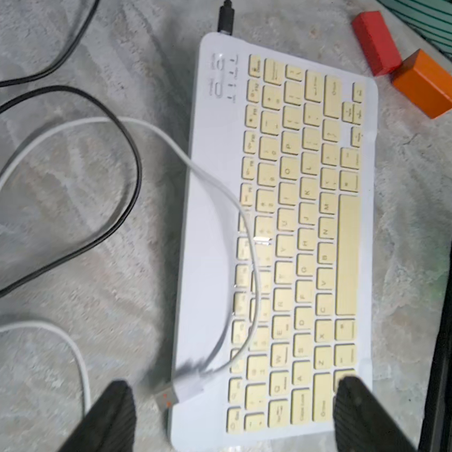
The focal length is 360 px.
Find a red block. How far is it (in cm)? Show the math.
Pixel: (370, 26)
Edges: (362, 12), (390, 72)
Size in the image = √((390 - 362)² + (72 - 12)²) = 66 px
Real size ≈ 6.3 cm
Depth = focal length · real size / size in the image = 360 · 6.3 / 66 = 34.4 cm
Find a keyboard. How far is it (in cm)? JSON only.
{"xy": [284, 113], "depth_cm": 26.4}
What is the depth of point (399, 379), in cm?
28.3
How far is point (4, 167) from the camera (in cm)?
22.4
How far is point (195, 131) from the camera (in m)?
0.238
